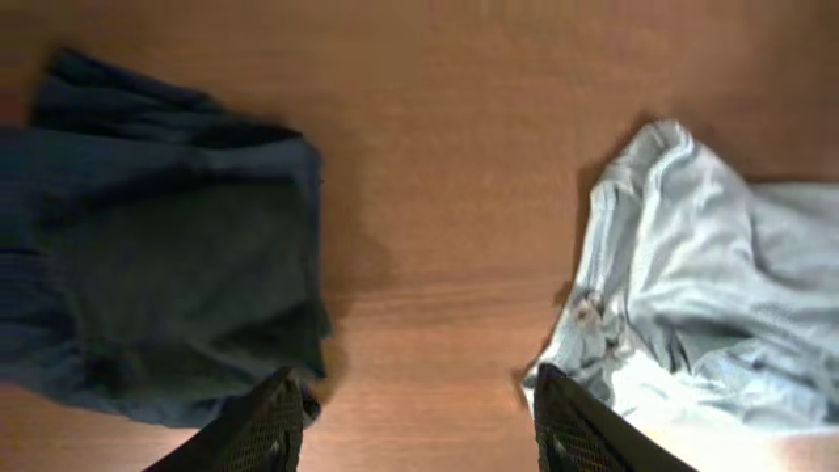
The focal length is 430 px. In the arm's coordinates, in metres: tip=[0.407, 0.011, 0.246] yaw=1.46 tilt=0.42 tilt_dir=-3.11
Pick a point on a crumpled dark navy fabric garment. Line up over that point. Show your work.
Crumpled dark navy fabric garment: pixel (156, 262)
Going straight down, the gripper lands at: (438, 265)
Gap right in the image ≈ -0.185 m
Gap up in the image ≈ 0.008 m
Image right, in the arm's axes = (cos(yaw), sin(yaw)) = (cos(1.46), sin(1.46)) = (0.111, 0.994)
Image up, in the arm's axes = (-sin(yaw), cos(yaw)) = (-0.994, 0.111)
Move = gap right × image right + gap up × image up = -0.185 × (0.111, 0.994) + 0.008 × (-0.994, 0.111) = (-0.028, -0.183) m
Target = tip + move = (0.407, 0.011) + (-0.028, -0.183) = (0.379, -0.172) m
Distance to move = √((-0.028)² + (-0.183)²) = 0.185 m
Lined up to begin with (within 0.02 m)? 0.185 ≥ 0.02, so no
